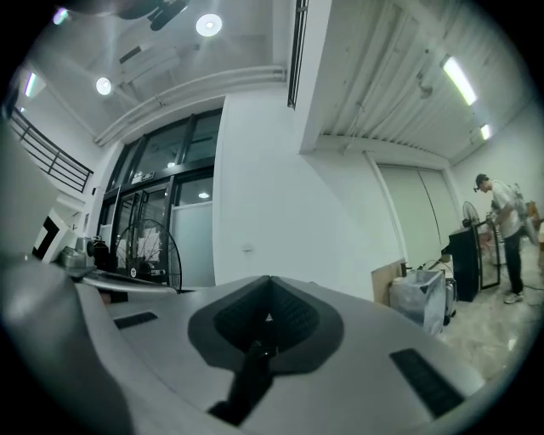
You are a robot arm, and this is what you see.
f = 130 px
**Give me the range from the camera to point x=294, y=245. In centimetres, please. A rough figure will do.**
129 centimetres.

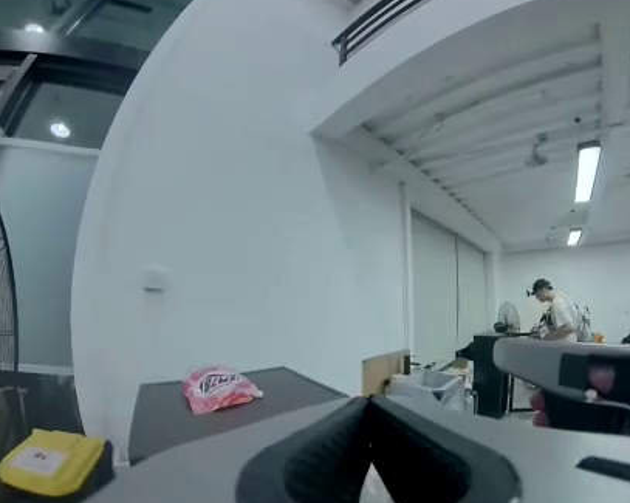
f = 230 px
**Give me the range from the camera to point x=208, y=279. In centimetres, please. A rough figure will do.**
115 centimetres.

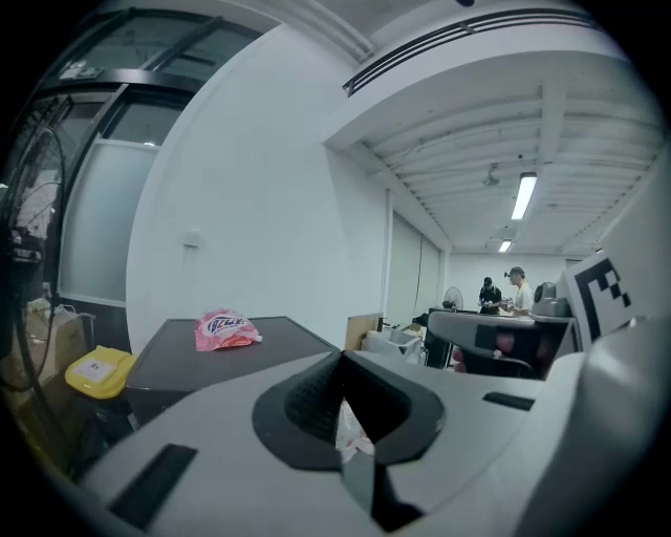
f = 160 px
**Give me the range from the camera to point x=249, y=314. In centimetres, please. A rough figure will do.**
95 centimetres.

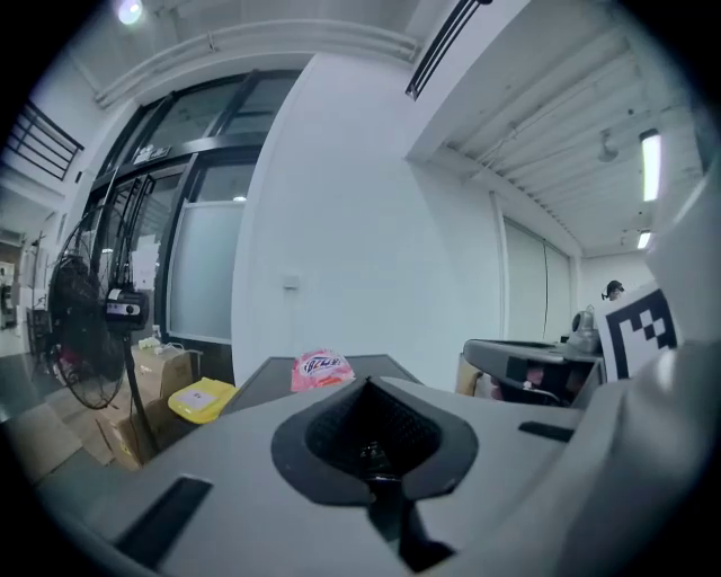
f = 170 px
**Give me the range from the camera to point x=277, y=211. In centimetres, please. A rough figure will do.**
99 centimetres.

